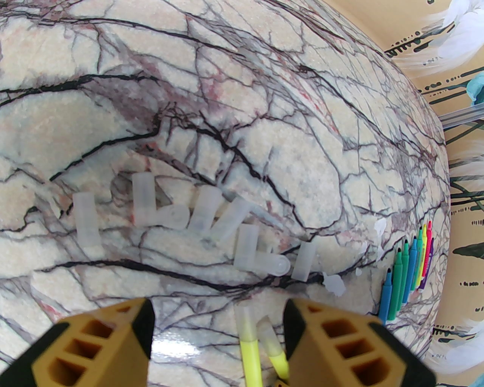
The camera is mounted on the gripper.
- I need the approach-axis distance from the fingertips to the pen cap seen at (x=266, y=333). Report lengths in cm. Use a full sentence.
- In the gripper's forward direction, the gap from the tips to the pen cap seen at (x=266, y=333) measures 4.5 centimetres.
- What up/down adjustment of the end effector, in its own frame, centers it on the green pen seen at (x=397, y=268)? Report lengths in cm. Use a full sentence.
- The gripper's vertical error to the green pen seen at (x=397, y=268), expressed in its own frame, is 15.7 centimetres down.
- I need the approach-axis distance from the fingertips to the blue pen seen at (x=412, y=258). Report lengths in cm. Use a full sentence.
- In the gripper's forward direction, the gap from the tips to the blue pen seen at (x=412, y=258) measures 14.5 centimetres.
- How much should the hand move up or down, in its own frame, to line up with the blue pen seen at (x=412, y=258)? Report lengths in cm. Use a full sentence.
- The up/down move of the end effector in its own frame that lines it up with the blue pen seen at (x=412, y=258) is 16.8 centimetres down.
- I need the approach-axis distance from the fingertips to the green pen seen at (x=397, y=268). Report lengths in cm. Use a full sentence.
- In the gripper's forward direction, the gap from the tips to the green pen seen at (x=397, y=268) measures 12.6 centimetres.
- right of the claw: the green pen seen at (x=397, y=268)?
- yes
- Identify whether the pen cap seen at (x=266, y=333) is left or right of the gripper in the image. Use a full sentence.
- Relative to my fingers, the pen cap seen at (x=266, y=333) is on my right.
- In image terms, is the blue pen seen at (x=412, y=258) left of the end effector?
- no
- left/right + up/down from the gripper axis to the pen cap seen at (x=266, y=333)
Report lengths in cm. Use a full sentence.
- To center the pen cap seen at (x=266, y=333) on the tool axis, the gripper moves 4.7 centimetres right and 11.6 centimetres down.
